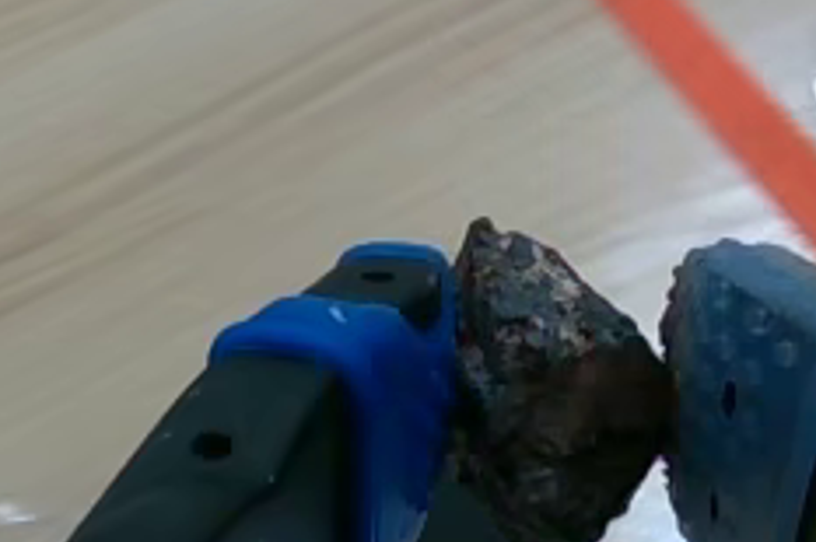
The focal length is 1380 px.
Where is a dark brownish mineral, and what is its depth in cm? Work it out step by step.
Pixel: (562, 389)
Endpoints: (460, 389), (670, 389)
Size in the image = 670 − 460 = 210 px
Physical size ≈ 2.0 cm
Depth = focal length × physical size ÷ size in the image = 1380 × 2.0 ÷ 210 = 13.1 cm
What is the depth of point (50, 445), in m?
0.34
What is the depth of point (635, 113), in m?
0.37
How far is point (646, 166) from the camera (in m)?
0.36
